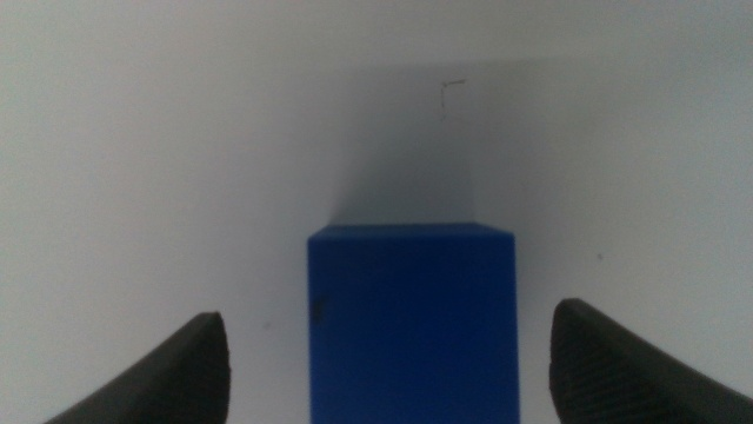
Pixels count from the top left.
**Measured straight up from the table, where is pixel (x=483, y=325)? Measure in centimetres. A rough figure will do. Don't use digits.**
five centimetres

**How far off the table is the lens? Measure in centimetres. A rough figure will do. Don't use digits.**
eighteen centimetres

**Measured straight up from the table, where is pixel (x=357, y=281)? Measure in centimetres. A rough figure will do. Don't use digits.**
five centimetres

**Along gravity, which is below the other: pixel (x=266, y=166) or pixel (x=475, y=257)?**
pixel (x=266, y=166)

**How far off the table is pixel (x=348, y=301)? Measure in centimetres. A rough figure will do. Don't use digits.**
five centimetres

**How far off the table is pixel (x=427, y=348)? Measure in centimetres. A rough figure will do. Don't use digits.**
five centimetres

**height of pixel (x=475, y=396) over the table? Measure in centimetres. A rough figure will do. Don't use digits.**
five centimetres

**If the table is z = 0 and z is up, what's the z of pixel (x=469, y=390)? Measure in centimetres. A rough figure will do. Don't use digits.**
five centimetres

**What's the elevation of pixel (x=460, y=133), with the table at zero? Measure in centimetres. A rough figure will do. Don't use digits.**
zero centimetres

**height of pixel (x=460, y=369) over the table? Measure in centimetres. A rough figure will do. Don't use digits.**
five centimetres

